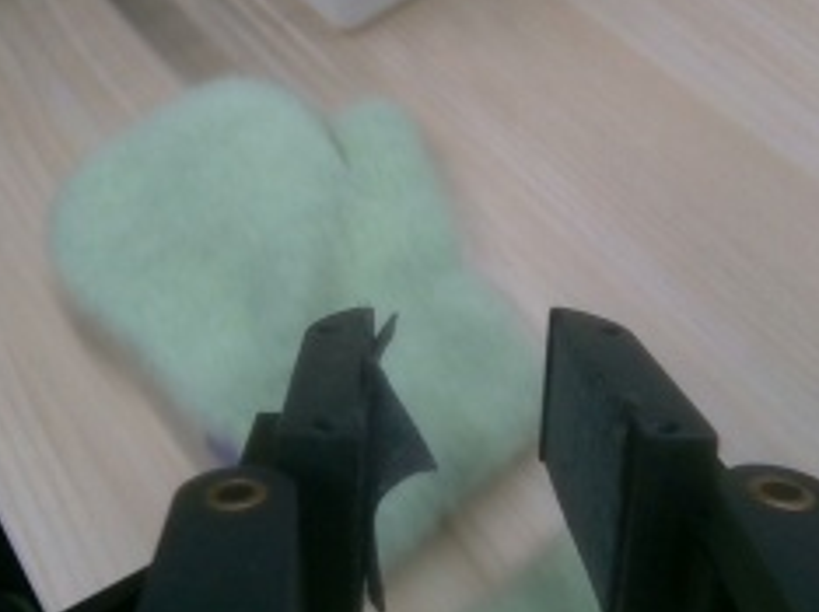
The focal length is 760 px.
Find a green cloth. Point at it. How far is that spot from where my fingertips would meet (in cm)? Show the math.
Where the fingertips would meet: at (450, 362), depth ≈ 11.2 cm
Green cloth: at (250, 222), depth ≈ 15.5 cm
Ahead = object depth − fingertip depth = 15.5 − 11.2 = 4.3 cm
Right of the fingertips ≈ -3.7 cm
Down from the fingertips ≈ -2.6 cm
Total distance = √(ahead² + right² + down²) = √(4.3² + (-3.7)² + (-2.6)²) = 6.2 cm
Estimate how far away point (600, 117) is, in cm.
19.2
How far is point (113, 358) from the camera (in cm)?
17.4
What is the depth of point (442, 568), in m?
0.15
